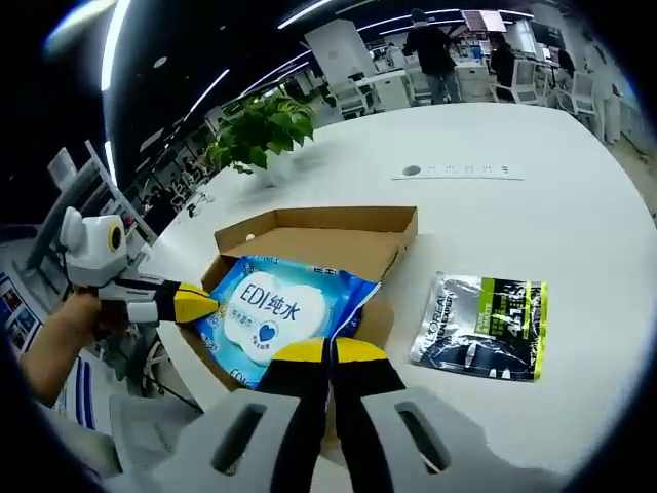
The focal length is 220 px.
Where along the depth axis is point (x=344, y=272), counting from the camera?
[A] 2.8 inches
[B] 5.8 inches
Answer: B
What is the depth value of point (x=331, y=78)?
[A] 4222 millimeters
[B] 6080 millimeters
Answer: A
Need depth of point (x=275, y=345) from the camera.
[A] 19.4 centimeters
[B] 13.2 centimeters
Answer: B
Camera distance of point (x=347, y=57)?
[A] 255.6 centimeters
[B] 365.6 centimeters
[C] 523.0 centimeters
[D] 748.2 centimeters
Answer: B
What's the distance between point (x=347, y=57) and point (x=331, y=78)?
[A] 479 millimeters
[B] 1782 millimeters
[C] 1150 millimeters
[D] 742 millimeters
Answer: D
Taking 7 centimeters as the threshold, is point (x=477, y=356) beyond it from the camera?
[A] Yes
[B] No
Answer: A
